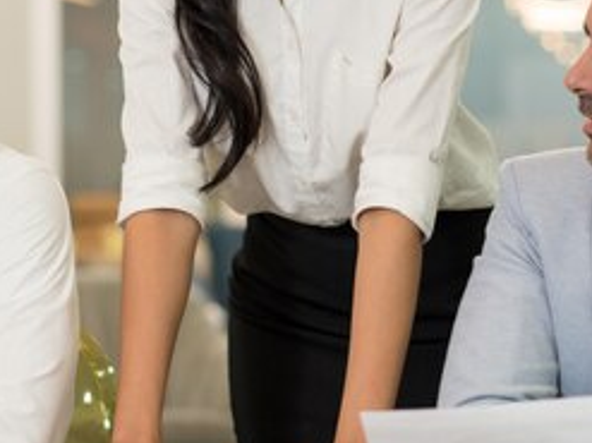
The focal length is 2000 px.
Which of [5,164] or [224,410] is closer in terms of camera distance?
[5,164]

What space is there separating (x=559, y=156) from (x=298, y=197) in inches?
15.4

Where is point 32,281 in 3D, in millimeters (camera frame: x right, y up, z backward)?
(-317, -72, -2410)

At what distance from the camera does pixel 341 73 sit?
8.05 ft

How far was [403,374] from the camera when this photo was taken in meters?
2.61

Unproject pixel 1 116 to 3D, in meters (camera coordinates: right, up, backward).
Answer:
(-1.24, 0.44, -8.37)

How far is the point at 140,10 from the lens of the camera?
243 centimetres

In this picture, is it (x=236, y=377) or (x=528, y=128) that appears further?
(x=528, y=128)

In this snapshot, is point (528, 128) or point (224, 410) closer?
point (224, 410)

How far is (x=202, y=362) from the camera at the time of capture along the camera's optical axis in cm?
507

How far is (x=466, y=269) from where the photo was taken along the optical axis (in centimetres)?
265

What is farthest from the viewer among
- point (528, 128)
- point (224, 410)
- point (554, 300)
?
point (528, 128)

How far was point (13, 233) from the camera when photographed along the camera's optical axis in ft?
8.02

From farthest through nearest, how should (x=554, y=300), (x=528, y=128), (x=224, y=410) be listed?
(x=528, y=128) > (x=224, y=410) > (x=554, y=300)

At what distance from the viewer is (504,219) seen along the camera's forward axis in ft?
7.47

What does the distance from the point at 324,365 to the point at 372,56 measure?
0.43m

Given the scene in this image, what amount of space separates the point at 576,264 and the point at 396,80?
332 mm

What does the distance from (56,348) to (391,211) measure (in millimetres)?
438

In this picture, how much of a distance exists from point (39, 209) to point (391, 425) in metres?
0.86

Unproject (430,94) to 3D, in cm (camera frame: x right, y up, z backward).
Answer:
(16, 15, -237)

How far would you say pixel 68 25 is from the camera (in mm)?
15712

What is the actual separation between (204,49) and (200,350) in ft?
8.89

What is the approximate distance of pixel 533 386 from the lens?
2.20 m
